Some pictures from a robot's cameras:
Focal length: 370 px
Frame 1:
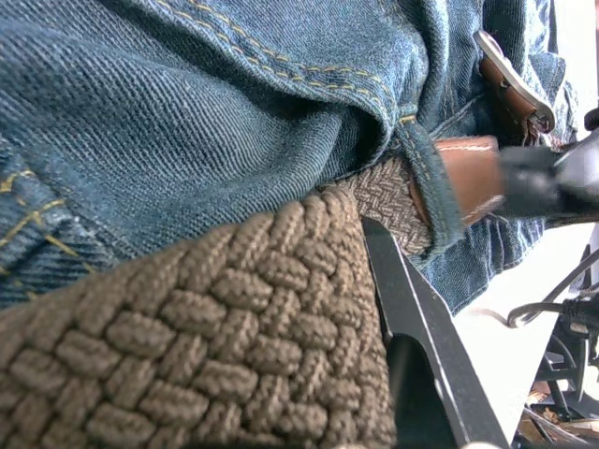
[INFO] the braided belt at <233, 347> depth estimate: 51 mm
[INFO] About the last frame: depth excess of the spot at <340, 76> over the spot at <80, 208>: 27 mm
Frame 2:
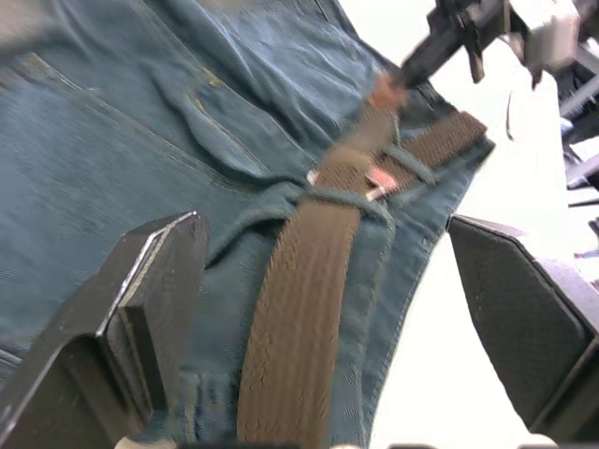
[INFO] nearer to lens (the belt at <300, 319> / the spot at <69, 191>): The belt at <300, 319>
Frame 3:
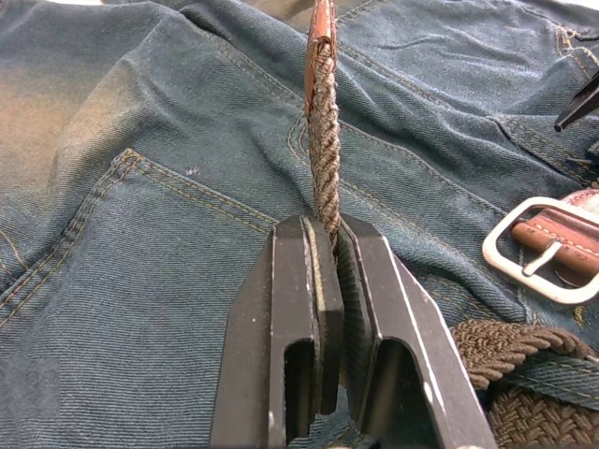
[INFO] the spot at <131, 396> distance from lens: 138 mm
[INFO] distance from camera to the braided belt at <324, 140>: 89 mm
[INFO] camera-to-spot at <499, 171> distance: 179 mm
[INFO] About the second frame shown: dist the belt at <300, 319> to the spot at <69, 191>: 138 mm
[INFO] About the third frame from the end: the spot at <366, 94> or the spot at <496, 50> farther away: The spot at <496, 50>
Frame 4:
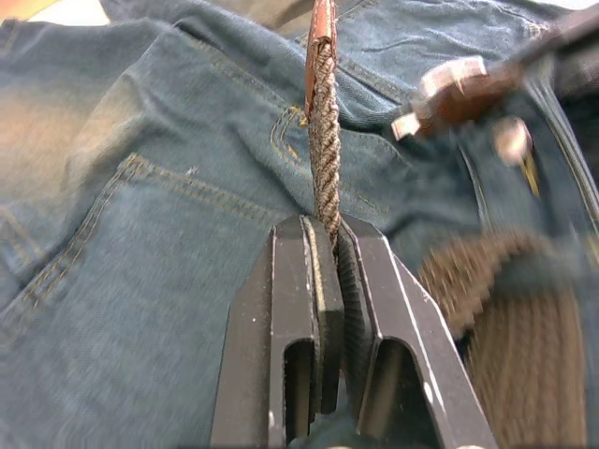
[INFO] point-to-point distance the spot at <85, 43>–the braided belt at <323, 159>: 343 mm
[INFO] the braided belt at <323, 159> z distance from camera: 89 mm
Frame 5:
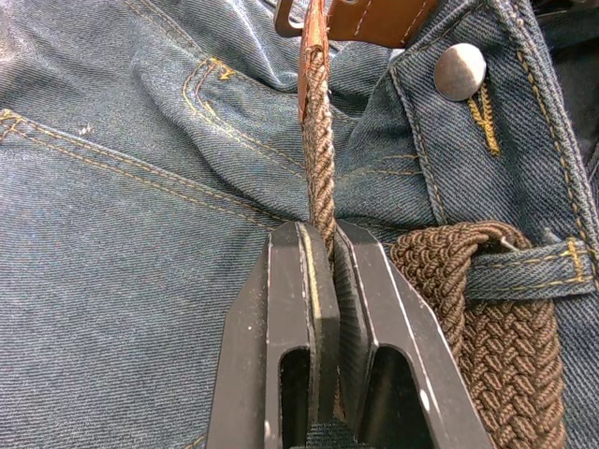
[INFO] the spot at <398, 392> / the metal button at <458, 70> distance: 86 mm
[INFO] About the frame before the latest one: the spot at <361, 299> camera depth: 64 mm
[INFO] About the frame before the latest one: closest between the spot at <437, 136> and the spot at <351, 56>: The spot at <437, 136>
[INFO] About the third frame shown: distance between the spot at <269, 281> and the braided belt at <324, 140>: 39 mm
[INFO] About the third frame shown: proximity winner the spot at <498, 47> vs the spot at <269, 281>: The spot at <269, 281>
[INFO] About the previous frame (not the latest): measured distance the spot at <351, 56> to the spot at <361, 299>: 257 mm
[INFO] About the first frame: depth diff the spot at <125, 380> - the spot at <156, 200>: -26 mm
